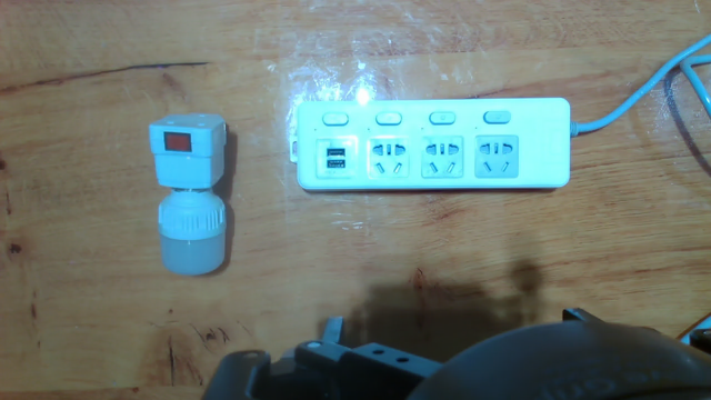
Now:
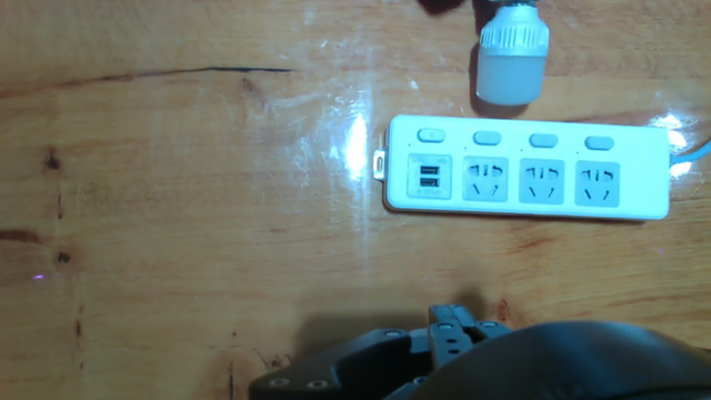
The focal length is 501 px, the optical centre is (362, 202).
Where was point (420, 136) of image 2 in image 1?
[325, 120]
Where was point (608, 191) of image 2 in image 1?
[507, 163]
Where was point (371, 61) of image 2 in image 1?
[283, 49]
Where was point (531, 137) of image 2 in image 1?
[431, 115]
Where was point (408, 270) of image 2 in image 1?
[328, 246]
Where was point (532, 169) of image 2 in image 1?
[433, 146]
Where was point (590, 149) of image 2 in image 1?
[488, 123]
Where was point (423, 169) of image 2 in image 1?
[330, 151]
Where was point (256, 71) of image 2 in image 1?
[174, 66]
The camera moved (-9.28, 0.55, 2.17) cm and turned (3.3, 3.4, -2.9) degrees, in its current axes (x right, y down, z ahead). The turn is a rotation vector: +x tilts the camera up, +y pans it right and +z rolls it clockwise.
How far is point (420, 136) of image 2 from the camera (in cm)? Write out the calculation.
Match in image 1: (325, 120)
Lens distortion: small
With the camera's turn undone = (325, 120) rotated by (-3.3, -3.4, 2.9) degrees = (299, 146)
Shift in x = 299 - 420 = -121 px
Pixels from centre = 299 - 362 = -63 px
Depth = (focal length × move right - pixels from centre × move ahead) / shift = (501 × (-9.28) - (-63) × 2.17) / (-121) = (-4649.28 - (-136.71)) / (-121) = -4512.57 / (-121) = 37.3 cm
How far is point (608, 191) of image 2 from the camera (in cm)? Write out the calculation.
Match in image 1: (507, 163)
Lens distortion: small
With the camera's turn undone = (507, 163) rotated by (-3.3, -3.4, 2.9) degrees = (476, 199)
Shift in x = 476 - 608 = -132 px
Pixels from centre = 476 - 362 = 114 px
Depth = (focal length × move right - pixels from centre × move ahead) / shift = (501 × (-9.28) - 114 × 2.17) / (-132) = (-4649.28 - 247.38) / (-132) = -4896.66 / (-132) = 37.1 cm
